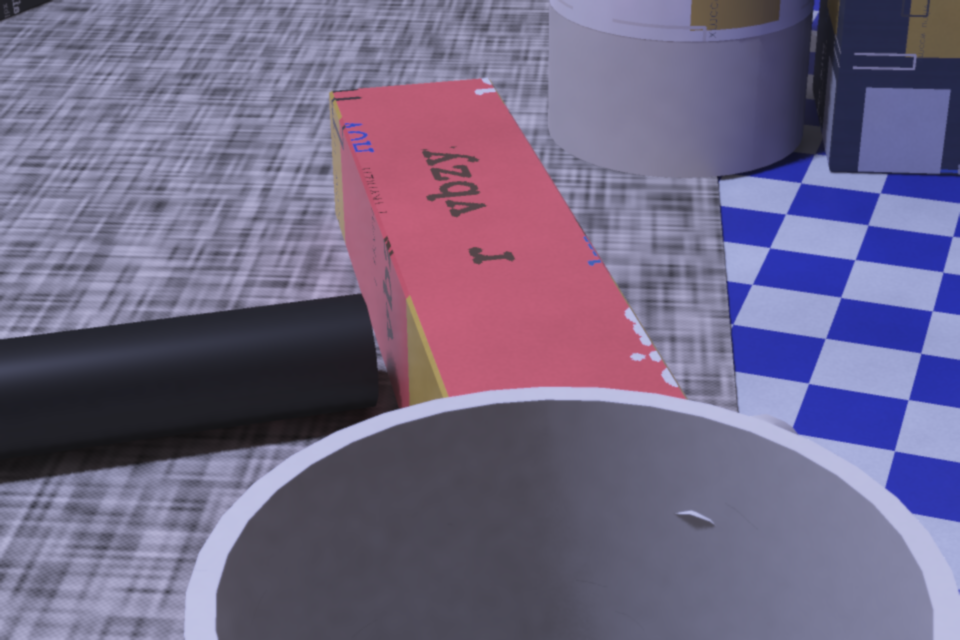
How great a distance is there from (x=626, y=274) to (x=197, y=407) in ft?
0.414

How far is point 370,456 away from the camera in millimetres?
198

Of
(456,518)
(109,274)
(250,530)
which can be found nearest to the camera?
(250,530)

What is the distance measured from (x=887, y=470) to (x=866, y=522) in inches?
6.86

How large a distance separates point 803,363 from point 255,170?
0.581 feet

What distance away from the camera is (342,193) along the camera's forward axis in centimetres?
44.0

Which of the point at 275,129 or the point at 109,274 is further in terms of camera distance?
the point at 275,129

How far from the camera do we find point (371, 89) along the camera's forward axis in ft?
1.465

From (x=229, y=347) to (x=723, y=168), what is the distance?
7.23 inches

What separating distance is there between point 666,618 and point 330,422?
165mm

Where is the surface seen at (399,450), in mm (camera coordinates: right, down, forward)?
(-9, 15, 201)

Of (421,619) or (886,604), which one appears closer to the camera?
(886,604)

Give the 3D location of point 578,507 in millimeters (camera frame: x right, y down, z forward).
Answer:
(12, 23, 211)

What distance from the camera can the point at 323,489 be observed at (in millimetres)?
195

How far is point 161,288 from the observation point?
1.400ft

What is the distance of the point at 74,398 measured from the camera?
1.134 ft

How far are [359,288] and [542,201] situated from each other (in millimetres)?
64

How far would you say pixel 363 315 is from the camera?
0.361m

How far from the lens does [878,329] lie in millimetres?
408

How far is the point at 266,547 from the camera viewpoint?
0.188 metres

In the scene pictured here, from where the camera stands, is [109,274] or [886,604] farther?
[109,274]

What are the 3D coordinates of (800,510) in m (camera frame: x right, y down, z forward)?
(0.036, 0.022, 0.196)

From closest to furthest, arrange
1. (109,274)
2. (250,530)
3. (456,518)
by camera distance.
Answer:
(250,530)
(456,518)
(109,274)
